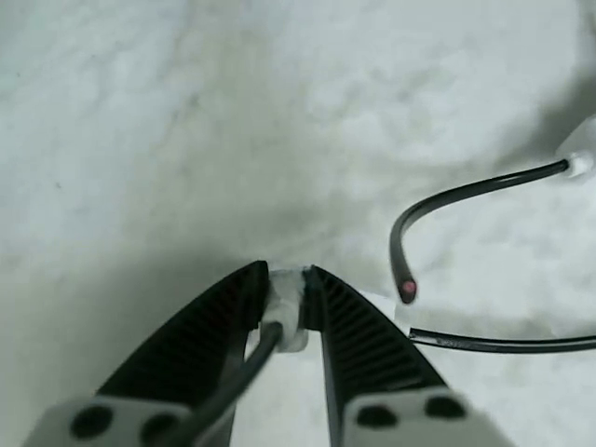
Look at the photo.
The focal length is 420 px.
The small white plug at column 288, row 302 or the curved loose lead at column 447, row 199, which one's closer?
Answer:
small white plug
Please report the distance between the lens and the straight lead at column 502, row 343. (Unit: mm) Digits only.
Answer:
158
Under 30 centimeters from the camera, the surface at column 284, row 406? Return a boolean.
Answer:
True
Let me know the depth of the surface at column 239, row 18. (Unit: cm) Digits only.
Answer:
19.0
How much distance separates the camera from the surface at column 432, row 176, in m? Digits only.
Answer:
0.175
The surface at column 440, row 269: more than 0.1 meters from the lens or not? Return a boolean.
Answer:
True
